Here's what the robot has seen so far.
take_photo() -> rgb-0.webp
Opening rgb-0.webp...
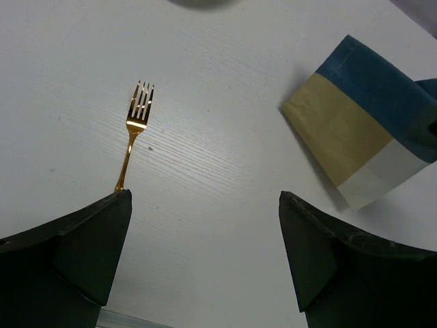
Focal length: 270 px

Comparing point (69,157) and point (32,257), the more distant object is point (69,157).
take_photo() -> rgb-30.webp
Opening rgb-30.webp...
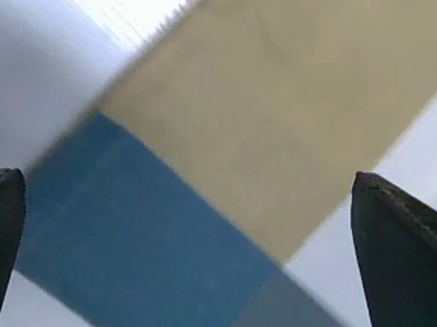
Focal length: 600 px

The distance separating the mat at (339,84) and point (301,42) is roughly 1.3 in.
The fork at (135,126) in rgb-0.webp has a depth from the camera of 14.0 in.
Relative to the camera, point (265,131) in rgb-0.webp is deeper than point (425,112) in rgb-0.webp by 4.2 in.
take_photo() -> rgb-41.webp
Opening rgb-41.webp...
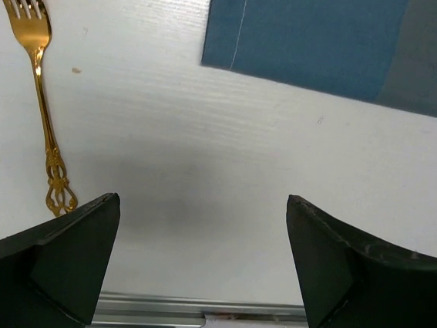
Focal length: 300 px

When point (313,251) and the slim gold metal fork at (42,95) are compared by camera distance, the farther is the slim gold metal fork at (42,95).
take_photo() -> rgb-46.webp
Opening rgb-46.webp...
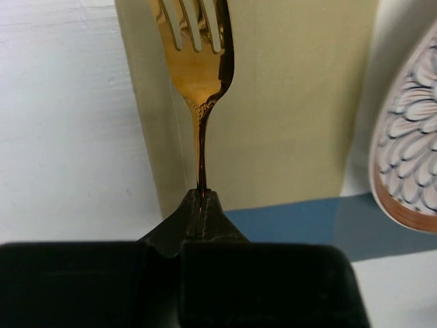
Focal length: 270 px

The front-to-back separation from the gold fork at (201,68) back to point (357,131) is 3.1 in.
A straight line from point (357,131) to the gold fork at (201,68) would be 5.4 in long.
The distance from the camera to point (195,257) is 1.4 in.
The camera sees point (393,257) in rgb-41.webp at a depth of 2.9 in.
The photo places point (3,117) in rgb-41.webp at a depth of 9.0 in.
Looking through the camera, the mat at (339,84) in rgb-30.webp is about 13.0 in away.
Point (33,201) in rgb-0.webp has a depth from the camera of 12.3 in.
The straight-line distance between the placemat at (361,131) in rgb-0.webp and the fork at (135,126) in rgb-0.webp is 12.3 in.
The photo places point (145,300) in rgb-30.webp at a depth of 13.2 in.
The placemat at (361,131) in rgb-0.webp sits 14.8 in from the camera.
